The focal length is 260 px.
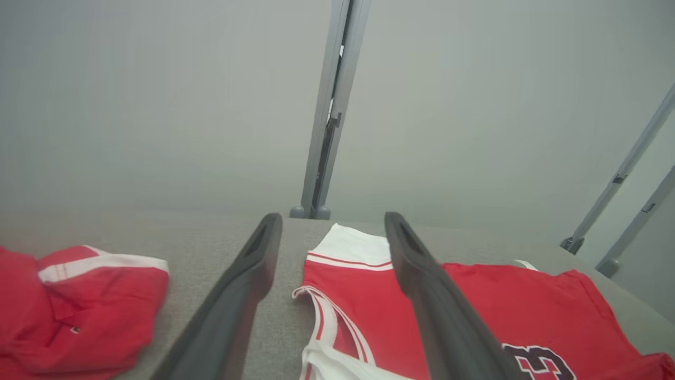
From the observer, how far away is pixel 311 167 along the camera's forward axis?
0.661 metres

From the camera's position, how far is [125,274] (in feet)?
0.695

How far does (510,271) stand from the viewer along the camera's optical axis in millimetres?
365

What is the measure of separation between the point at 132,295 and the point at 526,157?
0.926m

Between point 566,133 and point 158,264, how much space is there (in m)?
1.006

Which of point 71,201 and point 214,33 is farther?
point 71,201

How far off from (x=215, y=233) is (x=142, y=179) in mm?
394

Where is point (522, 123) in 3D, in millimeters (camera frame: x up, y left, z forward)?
(214, -510, 696)

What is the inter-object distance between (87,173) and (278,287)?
1.977 ft

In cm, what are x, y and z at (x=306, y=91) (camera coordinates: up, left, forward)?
(24.4, 6.7, 56.8)

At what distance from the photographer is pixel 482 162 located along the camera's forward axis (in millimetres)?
736

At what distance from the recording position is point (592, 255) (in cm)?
90.3

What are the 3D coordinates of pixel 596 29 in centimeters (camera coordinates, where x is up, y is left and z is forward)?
(43.1, -65.0, 59.9)

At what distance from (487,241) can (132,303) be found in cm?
53.4

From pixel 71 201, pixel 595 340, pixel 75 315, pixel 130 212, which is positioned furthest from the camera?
pixel 71 201

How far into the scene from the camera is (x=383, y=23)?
54.2 centimetres

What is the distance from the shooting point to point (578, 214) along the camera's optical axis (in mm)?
884

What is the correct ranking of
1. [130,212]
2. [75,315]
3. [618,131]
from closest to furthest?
[75,315], [130,212], [618,131]

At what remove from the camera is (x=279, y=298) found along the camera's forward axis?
0.856 ft

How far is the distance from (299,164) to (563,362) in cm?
57.3

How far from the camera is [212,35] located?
1.600 feet

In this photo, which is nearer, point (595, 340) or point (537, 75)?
point (595, 340)

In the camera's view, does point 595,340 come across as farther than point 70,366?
Yes
